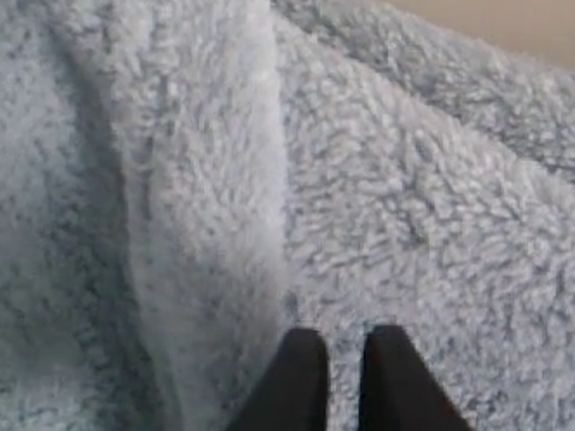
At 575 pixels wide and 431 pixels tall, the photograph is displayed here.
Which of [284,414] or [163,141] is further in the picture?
[163,141]

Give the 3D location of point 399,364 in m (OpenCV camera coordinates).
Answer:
(0.014, 0.018, 0.104)

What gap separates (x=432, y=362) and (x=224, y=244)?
0.136ft

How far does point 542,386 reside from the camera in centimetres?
14.6

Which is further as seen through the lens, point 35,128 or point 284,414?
point 35,128

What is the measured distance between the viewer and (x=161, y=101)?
132 millimetres

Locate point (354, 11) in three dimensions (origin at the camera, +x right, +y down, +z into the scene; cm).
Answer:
(1.2, -3.8, 15.7)

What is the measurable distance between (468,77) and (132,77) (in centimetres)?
5.9

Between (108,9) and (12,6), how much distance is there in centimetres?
1.5

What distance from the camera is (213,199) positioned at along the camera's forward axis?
13.4 cm

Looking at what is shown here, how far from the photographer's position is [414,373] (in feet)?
0.332

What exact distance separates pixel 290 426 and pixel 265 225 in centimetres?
5.1

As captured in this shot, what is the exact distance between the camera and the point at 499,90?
0.149m

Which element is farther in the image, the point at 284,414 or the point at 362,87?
the point at 362,87

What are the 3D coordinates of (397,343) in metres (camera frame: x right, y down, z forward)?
(0.014, 0.016, 0.110)

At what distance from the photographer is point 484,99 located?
0.490 ft

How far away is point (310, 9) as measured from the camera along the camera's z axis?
0.520 ft

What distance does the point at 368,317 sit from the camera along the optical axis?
5.66 inches

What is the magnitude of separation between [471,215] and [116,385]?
6.6 centimetres

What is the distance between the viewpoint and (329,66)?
0.456 feet

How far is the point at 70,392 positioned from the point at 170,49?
0.200ft
